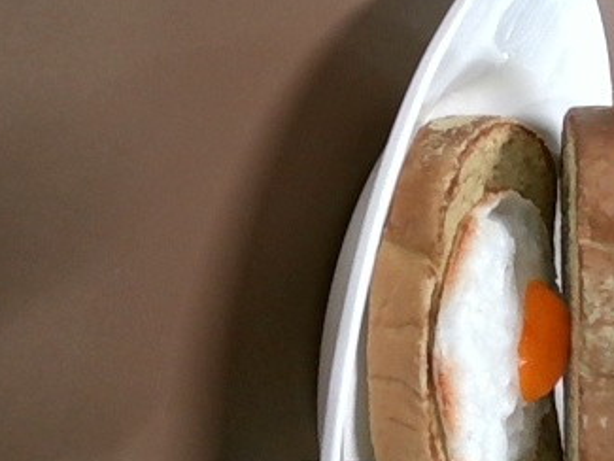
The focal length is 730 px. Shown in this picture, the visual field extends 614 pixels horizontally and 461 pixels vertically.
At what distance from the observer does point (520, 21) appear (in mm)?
206

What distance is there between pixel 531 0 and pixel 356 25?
0.057 m

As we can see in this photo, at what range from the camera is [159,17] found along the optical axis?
12.8cm

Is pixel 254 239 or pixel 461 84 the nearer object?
pixel 254 239

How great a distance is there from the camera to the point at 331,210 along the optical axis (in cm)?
18.0

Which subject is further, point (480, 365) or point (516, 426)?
point (516, 426)

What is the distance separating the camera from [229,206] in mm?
149

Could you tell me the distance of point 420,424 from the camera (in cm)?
17.4

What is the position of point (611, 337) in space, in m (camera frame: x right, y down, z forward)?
(0.075, 0.027, 0.175)

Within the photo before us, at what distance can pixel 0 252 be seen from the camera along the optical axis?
10.9 centimetres

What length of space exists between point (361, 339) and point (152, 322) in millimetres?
63

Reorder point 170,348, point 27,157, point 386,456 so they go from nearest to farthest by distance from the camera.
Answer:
point 27,157 → point 170,348 → point 386,456

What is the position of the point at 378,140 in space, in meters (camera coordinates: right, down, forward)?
(0.020, -0.024, 0.196)

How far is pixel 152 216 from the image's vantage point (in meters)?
0.132

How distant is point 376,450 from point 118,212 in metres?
0.094

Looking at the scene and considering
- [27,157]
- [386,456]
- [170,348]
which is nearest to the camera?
[27,157]

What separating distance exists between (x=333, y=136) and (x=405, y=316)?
4.6cm

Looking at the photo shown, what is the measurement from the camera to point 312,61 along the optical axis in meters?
0.167

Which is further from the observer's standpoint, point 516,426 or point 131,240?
point 516,426

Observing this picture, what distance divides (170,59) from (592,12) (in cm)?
15.3

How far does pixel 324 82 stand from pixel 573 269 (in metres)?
0.081

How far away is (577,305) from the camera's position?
180 mm

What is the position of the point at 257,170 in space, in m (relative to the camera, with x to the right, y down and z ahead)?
(-0.010, -0.012, 0.155)
